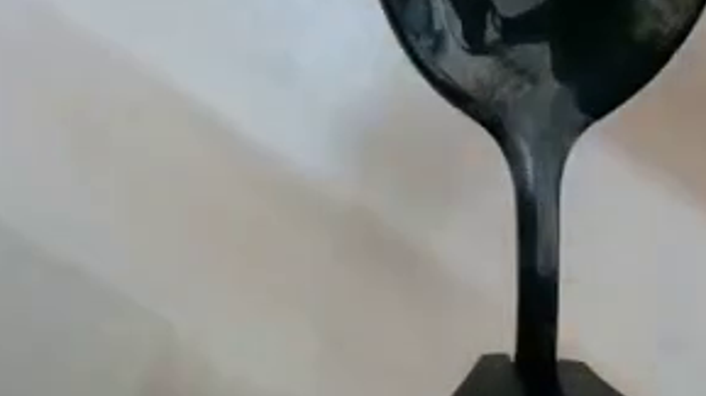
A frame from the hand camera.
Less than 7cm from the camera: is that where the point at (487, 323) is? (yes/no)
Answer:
no
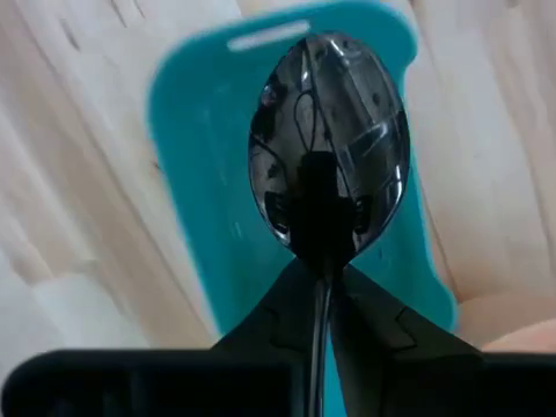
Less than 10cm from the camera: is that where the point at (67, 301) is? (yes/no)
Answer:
no
